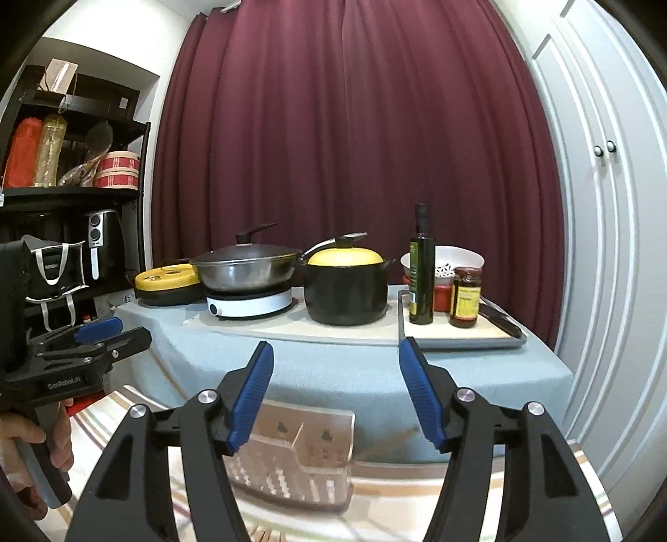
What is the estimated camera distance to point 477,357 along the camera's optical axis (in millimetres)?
431

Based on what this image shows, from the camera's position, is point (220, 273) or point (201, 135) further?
point (201, 135)

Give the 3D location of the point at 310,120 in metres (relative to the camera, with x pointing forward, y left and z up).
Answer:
(0.875, 0.106, 0.643)

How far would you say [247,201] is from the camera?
1.00 m

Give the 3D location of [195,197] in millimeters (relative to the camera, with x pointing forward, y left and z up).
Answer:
(1005, 655, 386)

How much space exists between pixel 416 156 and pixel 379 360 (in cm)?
71.9

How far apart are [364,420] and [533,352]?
1.255 feet

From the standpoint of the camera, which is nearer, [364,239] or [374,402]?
[374,402]

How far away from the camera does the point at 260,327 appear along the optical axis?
599 millimetres

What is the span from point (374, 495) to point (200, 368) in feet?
1.50

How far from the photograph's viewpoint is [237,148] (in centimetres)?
93.5

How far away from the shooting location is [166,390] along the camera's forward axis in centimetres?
55.3

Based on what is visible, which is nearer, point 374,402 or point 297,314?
point 374,402

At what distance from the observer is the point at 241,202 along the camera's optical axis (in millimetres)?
989

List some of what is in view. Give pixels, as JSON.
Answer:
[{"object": "black shelf", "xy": [71, 200]}]

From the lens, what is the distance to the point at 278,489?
234 millimetres

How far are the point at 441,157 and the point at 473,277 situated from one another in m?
0.55

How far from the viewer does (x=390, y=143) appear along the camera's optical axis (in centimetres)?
80.9
